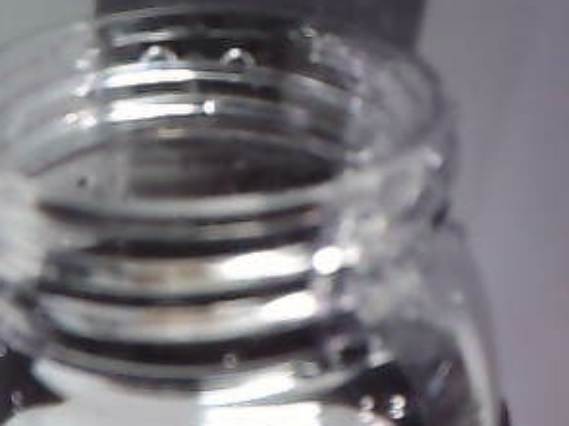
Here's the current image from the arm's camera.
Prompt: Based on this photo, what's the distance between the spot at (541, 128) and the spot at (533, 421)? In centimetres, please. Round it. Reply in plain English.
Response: Straight line: 5cm.

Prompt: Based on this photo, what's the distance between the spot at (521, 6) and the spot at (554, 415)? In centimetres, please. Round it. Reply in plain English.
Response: Straight line: 7cm.

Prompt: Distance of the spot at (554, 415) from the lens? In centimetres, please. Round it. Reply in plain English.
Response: Maybe 15cm.

